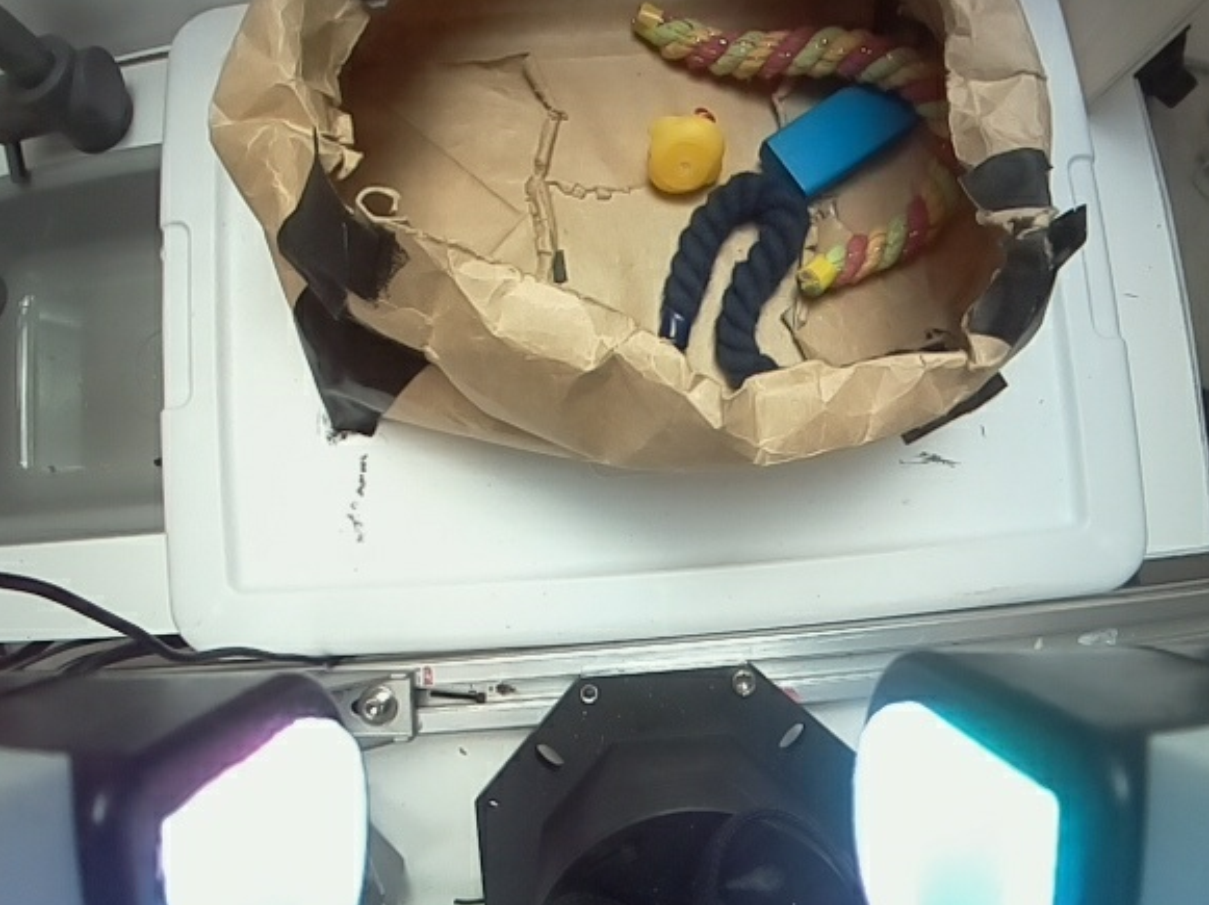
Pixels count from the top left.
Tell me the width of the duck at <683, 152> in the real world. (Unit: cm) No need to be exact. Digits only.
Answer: 3
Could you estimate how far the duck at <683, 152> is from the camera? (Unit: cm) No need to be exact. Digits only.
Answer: 27
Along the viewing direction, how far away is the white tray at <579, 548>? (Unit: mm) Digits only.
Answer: 274
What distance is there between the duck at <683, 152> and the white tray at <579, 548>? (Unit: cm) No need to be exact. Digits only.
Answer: 16
